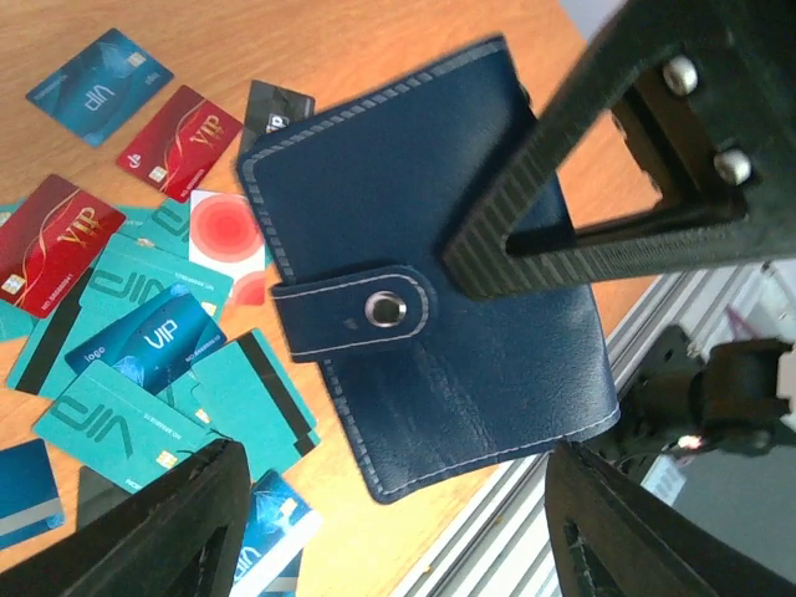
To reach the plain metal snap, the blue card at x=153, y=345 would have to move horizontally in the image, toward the right.
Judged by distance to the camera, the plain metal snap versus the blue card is closer.
